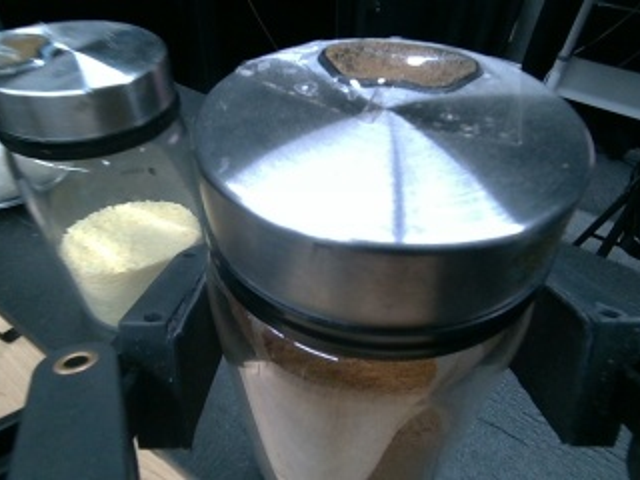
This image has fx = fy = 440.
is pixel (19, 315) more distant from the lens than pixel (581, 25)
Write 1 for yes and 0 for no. 0
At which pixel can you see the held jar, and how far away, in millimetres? (109, 241), 151mm
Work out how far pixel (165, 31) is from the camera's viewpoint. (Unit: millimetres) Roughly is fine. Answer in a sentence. I'd say 1386mm.
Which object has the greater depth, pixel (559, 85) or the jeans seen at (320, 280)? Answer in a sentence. I can't spot any jeans.
